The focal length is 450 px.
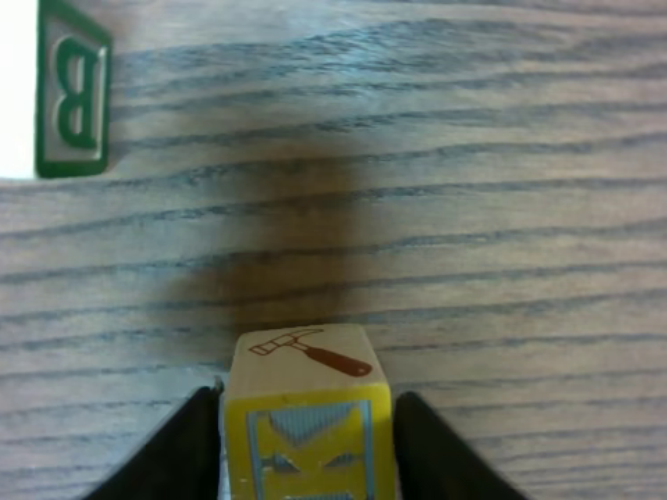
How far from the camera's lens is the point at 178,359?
106mm

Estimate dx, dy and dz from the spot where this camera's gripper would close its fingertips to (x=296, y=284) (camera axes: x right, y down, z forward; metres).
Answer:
(-0.005, -0.026, 0.011)

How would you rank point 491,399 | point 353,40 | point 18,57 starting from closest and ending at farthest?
point 18,57 < point 353,40 < point 491,399

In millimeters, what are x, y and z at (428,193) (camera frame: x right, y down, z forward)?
(22, -13, 105)

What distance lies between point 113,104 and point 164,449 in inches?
2.75

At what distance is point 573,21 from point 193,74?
0.084 meters

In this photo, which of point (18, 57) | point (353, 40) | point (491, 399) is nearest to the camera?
point (18, 57)

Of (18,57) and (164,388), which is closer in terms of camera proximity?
(18,57)

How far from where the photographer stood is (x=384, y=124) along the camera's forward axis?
101 mm

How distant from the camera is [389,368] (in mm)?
112

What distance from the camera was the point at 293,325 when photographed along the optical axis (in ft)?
0.353

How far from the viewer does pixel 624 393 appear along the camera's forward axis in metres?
0.121

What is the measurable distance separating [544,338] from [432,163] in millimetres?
53

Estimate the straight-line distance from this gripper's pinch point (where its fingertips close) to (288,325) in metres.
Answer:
0.022

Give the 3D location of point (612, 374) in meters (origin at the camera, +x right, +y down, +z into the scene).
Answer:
(0.073, 0.033, 0.120)

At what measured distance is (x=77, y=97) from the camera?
78 millimetres

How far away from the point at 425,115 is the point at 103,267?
80mm

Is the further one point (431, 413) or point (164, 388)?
point (164, 388)

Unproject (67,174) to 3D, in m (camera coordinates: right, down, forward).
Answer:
(-0.047, -0.013, 0.078)

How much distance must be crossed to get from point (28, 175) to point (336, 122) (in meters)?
0.060

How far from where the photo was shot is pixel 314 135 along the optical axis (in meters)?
0.099

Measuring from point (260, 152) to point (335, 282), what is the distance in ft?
0.113

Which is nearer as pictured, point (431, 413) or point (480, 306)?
point (431, 413)

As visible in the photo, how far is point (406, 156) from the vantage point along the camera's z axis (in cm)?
10.2

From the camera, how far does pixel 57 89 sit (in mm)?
71

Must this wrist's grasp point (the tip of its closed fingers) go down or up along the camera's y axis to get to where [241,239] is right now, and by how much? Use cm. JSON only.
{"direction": "up", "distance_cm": 3.7}

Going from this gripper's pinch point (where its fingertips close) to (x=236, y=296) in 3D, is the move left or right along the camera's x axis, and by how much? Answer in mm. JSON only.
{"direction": "left", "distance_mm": 19}
